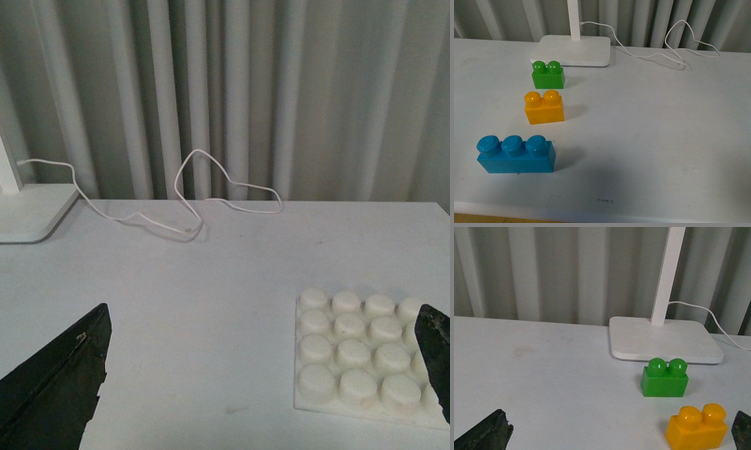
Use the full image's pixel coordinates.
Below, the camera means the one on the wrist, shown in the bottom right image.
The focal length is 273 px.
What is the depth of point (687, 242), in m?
0.572
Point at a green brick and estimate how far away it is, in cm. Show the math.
Position in the image: (665, 378)
Edges: (641, 377), (688, 377)
Size in pixels = 688 - 641 = 47 px
Real size ≈ 7.0 cm
Depth = focal length * real size / size in pixels = 273 * 7.0 / 47 = 40.7 cm
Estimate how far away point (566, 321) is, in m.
0.696
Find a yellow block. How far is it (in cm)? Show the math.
Position in the image: (696, 428)
Edges: (666, 431), (726, 425)
Size in pixels = sqrt((726 - 666)^2 + (431 - 425)^2) = 60 px
Real size ≈ 7.2 cm
Depth = focal length * real size / size in pixels = 273 * 7.2 / 60 = 32.8 cm
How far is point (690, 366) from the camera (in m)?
0.512
